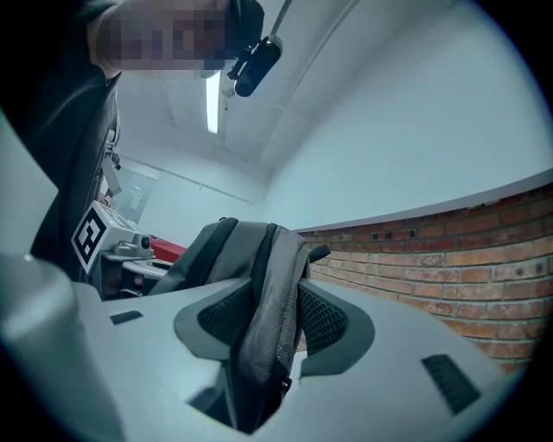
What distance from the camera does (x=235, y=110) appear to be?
1894 millimetres

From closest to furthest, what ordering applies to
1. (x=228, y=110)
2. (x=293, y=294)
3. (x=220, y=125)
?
1. (x=293, y=294)
2. (x=228, y=110)
3. (x=220, y=125)

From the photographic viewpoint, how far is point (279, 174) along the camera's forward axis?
2481 mm

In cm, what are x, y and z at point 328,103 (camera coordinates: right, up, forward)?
(71.4, 146.9, 127.7)

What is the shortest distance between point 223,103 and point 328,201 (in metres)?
2.421

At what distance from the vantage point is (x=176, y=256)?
154.4 cm

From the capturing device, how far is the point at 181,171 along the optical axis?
2535 millimetres

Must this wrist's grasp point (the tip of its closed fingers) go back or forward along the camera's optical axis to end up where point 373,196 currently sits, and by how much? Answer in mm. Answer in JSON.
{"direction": "forward", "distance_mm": 430}

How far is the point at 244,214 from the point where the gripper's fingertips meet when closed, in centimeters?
288.2

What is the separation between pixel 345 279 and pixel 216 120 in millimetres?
2625

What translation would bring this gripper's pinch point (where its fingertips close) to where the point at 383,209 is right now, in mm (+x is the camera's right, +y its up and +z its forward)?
(489, 89, 365)

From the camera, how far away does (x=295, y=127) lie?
1880 mm

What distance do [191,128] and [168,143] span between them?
71.9cm

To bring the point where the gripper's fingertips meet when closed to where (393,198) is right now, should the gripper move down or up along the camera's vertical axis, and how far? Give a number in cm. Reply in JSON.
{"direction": "up", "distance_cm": 13.2}

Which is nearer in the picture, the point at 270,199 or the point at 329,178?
the point at 329,178

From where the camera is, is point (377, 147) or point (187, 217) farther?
point (187, 217)

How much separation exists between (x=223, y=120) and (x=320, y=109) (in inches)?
72.15

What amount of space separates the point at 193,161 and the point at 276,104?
2250 mm

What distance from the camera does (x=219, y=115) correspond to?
1676 millimetres

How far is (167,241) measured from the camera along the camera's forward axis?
7.371 feet

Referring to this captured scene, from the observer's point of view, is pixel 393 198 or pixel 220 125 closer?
pixel 393 198

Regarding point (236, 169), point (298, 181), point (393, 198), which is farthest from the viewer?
point (236, 169)

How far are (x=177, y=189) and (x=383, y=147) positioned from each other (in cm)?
334.2

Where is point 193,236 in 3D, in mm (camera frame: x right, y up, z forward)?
(-1673, -408, 2470)

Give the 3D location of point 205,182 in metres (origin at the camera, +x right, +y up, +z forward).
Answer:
(-1.532, 0.791, 2.705)

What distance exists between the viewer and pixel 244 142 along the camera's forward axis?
2.667 meters

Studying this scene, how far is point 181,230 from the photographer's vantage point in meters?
2.411
